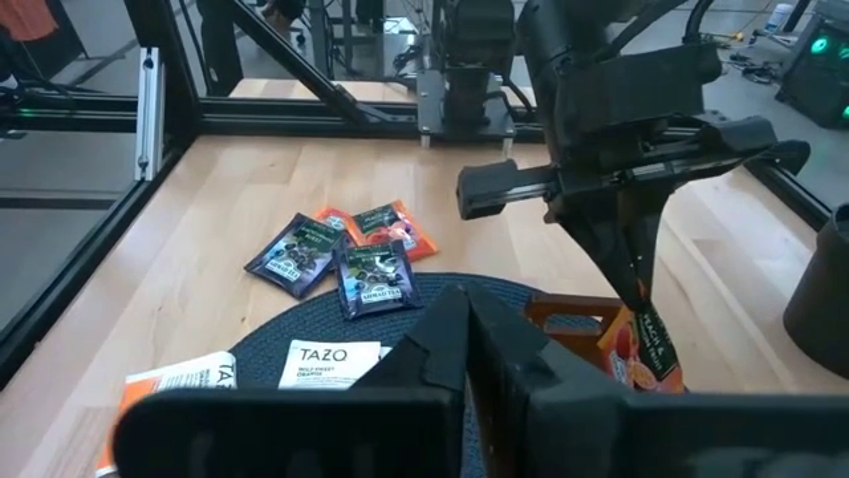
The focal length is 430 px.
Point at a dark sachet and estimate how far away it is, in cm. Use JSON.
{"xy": [378, 290], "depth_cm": 36.1}
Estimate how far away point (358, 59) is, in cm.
275.5
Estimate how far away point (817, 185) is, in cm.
213.7
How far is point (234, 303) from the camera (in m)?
0.351
